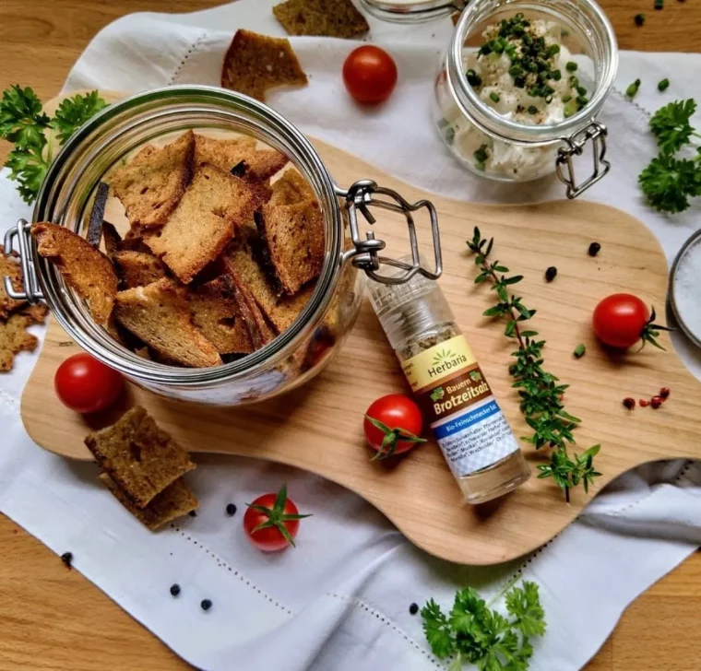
**Question:** The fresh herb sprig at pixel x=534, y=378 is bigger or the bread chip at pixel x=203, y=221 is bigger?
**Answer:** The fresh herb sprig.

**Question:** Planning a pinch grasp: is the spice grinder tube narrower than the 1 cm finger gap?
**Answer:** No.

**Question:** What does the spice grinder tube measure lengthwise? Give it in centimetres.
**Answer:** 9.7 cm.

**Question:** The metal wire clasp at pixel x=375, y=246 width? Give it in centimetres.
**Answer:** 3.4 cm.

